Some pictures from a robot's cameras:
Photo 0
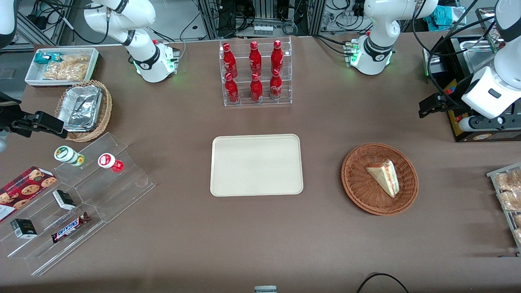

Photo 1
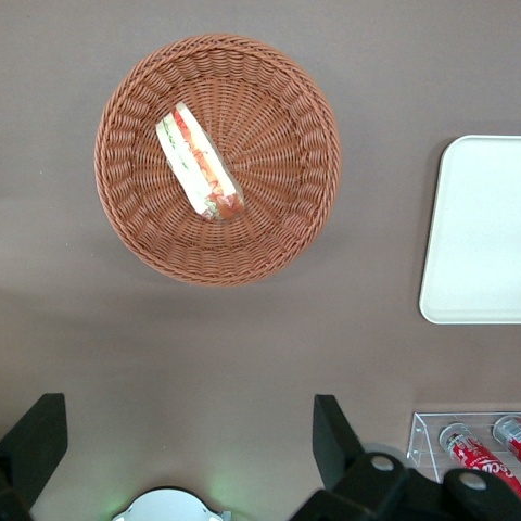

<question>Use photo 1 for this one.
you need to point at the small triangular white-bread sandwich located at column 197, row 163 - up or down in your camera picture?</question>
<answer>Up</answer>
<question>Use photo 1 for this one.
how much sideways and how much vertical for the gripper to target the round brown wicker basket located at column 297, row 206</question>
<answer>Right: 10.9 centimetres, up: 6.4 centimetres</answer>
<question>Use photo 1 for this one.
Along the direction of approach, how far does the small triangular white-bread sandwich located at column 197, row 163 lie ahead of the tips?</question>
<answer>Approximately 31.3 centimetres</answer>
